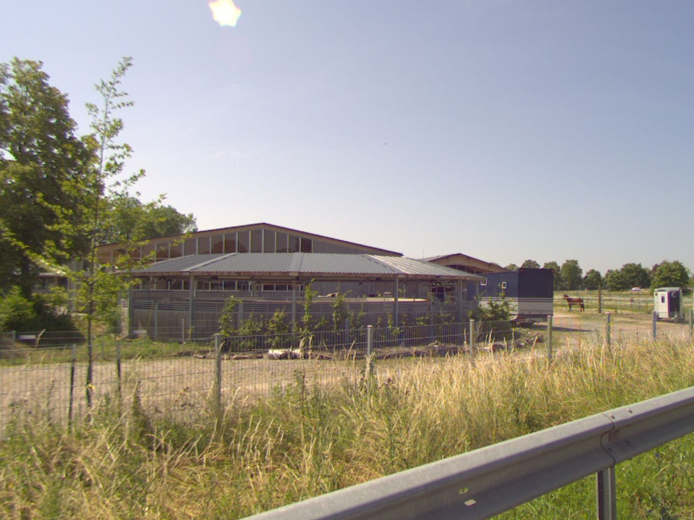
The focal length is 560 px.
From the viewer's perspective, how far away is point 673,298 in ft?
138

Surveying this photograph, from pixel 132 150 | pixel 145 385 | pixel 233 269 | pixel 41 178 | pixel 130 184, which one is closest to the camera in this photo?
pixel 132 150

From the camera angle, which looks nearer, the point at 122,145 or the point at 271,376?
the point at 122,145

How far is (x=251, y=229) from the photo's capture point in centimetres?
4962

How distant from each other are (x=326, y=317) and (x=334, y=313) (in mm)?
1381

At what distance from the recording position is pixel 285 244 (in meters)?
56.6

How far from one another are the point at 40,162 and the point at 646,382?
32.9 meters

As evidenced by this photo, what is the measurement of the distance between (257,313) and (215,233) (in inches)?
1148

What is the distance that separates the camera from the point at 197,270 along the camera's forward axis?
69.7 feet

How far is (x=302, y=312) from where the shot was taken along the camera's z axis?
21.0 metres

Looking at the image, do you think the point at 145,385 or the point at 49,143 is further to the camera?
the point at 49,143

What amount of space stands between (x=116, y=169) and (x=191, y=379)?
7700 mm

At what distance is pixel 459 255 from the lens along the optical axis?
50.8 metres

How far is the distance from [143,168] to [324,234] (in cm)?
4341

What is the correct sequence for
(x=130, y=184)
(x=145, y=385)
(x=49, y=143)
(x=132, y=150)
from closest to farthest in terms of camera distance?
(x=132, y=150)
(x=130, y=184)
(x=145, y=385)
(x=49, y=143)

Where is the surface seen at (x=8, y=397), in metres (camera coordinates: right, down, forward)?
(-6.81, 2.69, 11.52)

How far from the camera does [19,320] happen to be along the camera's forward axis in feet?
89.3

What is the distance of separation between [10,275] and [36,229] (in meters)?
2.61

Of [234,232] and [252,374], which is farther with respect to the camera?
[234,232]

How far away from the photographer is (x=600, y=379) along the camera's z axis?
31.0 feet

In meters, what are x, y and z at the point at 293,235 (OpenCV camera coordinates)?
(-5.00, -2.15, 52.56)

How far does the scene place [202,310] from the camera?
24994 mm

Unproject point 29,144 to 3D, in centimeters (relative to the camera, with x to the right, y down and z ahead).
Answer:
(-1830, -640, 3345)
